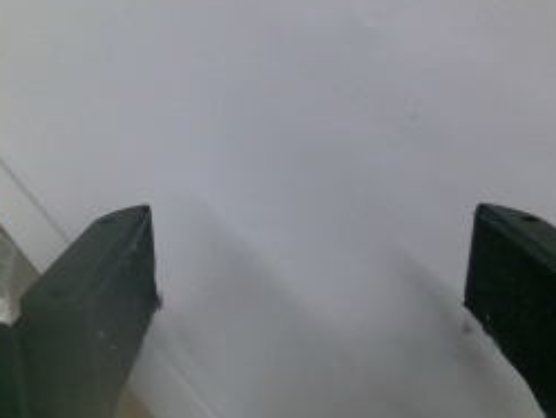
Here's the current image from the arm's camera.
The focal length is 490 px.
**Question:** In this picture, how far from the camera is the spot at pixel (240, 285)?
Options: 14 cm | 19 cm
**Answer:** 14 cm

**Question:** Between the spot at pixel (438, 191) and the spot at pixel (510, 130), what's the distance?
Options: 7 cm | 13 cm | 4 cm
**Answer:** 4 cm

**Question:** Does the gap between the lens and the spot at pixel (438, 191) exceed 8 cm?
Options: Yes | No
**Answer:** Yes

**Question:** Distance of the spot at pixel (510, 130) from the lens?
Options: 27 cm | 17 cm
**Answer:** 17 cm

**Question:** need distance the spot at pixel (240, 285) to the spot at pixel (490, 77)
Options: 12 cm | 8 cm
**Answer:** 12 cm

